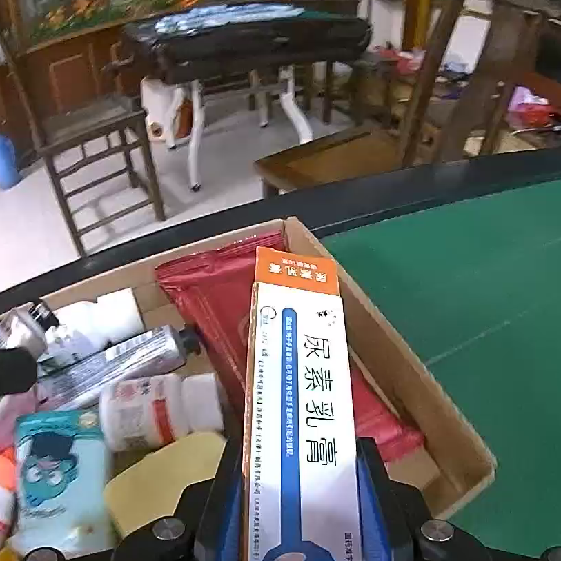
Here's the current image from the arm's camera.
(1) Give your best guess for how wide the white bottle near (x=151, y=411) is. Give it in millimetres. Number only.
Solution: 31
